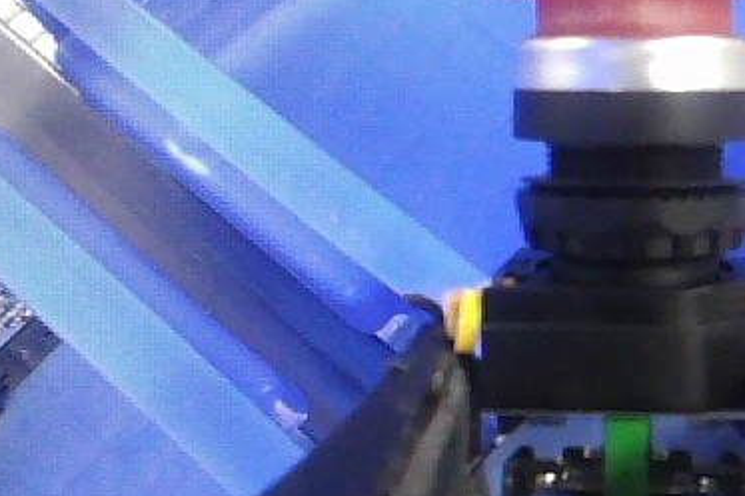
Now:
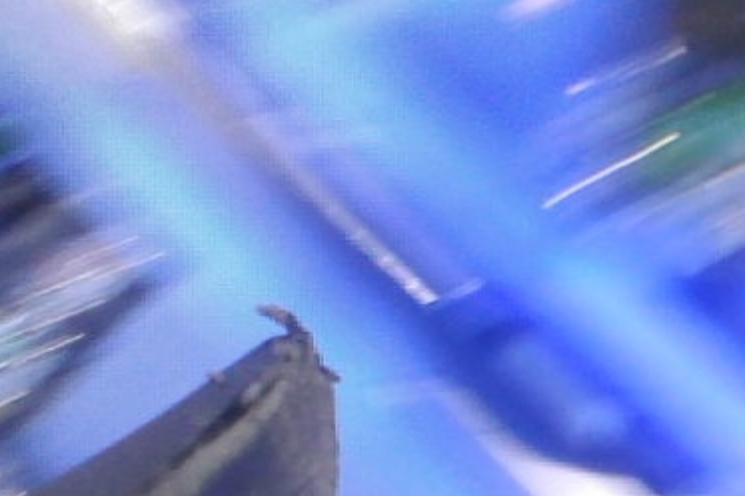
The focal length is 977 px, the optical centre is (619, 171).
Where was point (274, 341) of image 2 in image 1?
on the gripper
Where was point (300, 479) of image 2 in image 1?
on the gripper
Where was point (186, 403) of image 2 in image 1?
on the gripper
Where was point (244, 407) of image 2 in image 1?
on the gripper
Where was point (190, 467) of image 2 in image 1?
on the gripper
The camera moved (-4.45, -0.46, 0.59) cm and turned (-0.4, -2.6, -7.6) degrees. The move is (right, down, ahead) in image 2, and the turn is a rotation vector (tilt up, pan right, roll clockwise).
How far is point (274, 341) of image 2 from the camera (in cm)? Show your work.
In image 1: it moves with the camera, so can't triangulate
Estimated depth ≈ 10.0 cm
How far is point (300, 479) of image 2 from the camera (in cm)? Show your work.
In image 1: it moves with the camera, so can't triangulate
Estimated depth ≈ 9.5 cm
